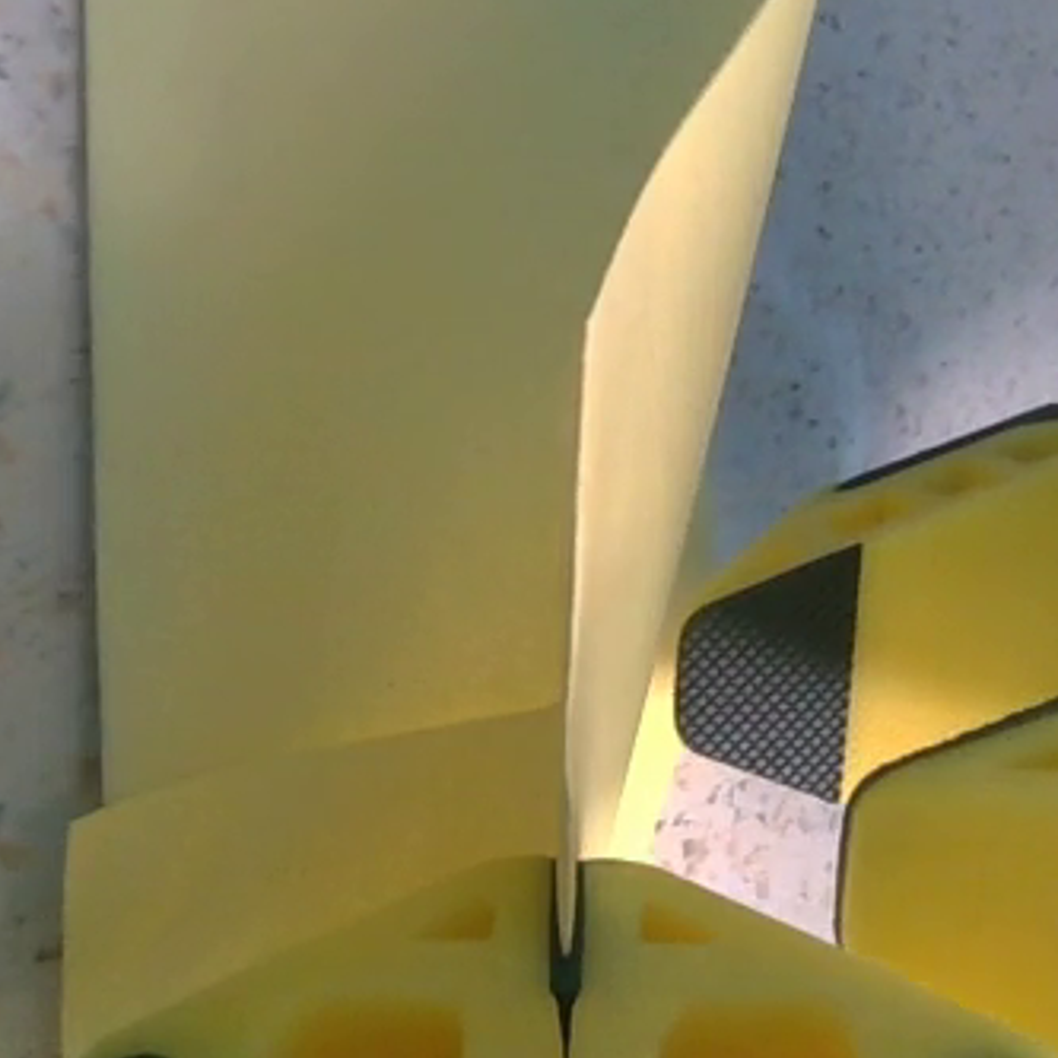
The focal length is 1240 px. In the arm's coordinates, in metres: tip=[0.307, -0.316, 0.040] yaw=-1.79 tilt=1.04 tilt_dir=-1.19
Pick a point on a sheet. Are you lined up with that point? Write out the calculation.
Sheet: pixel (332, 284)
Where the gripper would land if lowered vertically: (351, 873)
Error right in the picture ≈ -0.001 m
Error up in the picture ≈ 0.051 m
Picture right, in the arm's axes = (cos(yaw), sin(yaw)) = (cos(-1.79), sin(-1.79)) = (-0.217, -0.976)
Picture up, in the arm's axes = (-sin(yaw), cos(yaw)) = (0.976, -0.217)
Move = error right · picture right + error up · picture up = -0.001 · (-0.217, -0.976) + 0.051 · (0.976, -0.217) = (0.050, -0.010) m
New position = tip + move = (0.307, -0.316) + (0.050, -0.010) = (0.357, -0.326) m
Length of the move = √(0.050² + (-0.010)²) = 0.051 m
Lined up (within 0.02 m)? 0.051 ≥ 0.02, so no
